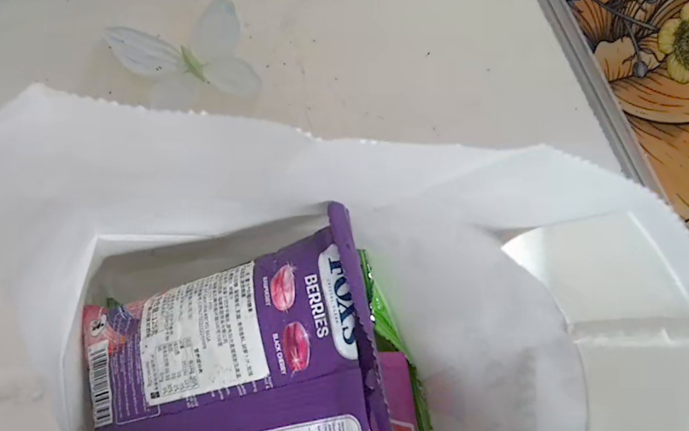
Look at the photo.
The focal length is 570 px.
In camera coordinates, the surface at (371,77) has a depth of 485 millimetres.
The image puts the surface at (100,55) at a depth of 408 millimetres.
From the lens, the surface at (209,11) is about 451 millimetres away.
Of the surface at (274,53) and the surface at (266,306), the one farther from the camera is the surface at (274,53).
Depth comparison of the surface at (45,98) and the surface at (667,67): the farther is the surface at (667,67).
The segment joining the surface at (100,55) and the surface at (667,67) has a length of 506 millimetres.
